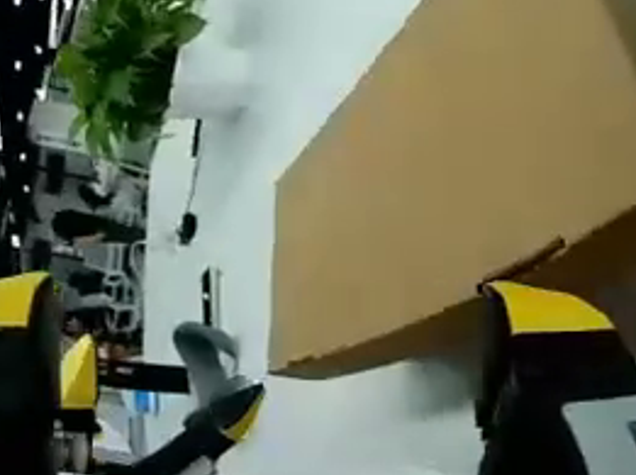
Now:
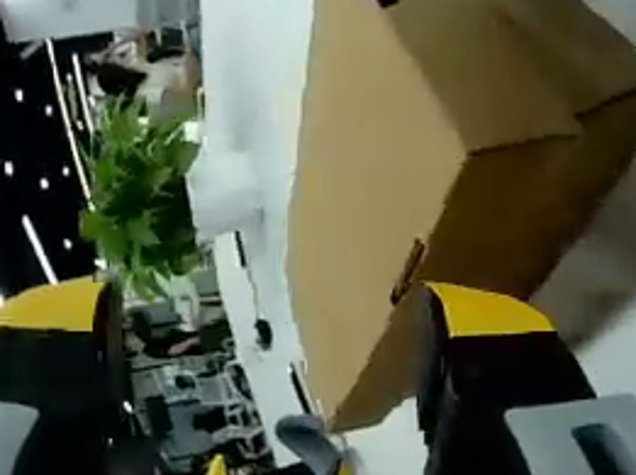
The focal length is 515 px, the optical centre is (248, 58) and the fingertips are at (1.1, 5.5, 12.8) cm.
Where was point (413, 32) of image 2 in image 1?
[628, 32]
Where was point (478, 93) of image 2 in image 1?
out of view
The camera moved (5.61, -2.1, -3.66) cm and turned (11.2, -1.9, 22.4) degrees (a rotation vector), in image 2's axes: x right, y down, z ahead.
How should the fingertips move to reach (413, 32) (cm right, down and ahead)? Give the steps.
Match in image 1: (628, 32)
Lens distortion: too large to triangulate
Depth ≈ 16.5 cm
Right of the camera ≈ 5.5 cm
Down from the camera ≈ -0.8 cm
Offset = (right, down, depth) - fingertips = (5.5, -0.8, 16.5) - (1.1, 5.5, 12.8) = (4.4, -6.3, 3.7) cm
Between the fingers? no
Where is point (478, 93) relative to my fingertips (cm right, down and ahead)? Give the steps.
Match in image 1: out of view, so can't triangulate
Depth ≈ 13.9 cm
Right of the camera ≈ 6.7 cm
Down from the camera ≈ 1.0 cm
Offset = (right, down, depth) - fingertips = (6.7, 1.0, 13.9) - (1.1, 5.5, 12.8) = (5.6, -4.5, 1.1) cm
Between the fingers? no
